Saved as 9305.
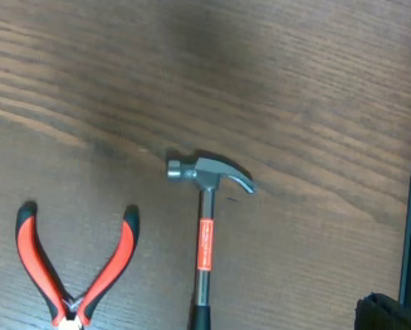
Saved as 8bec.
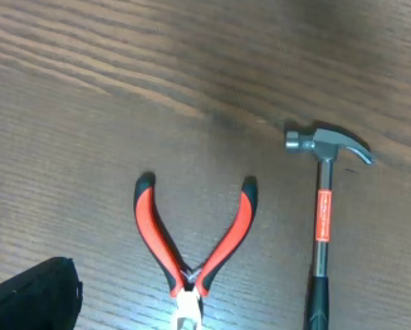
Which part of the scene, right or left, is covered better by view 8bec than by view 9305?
Left
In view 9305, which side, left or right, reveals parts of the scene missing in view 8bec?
Right
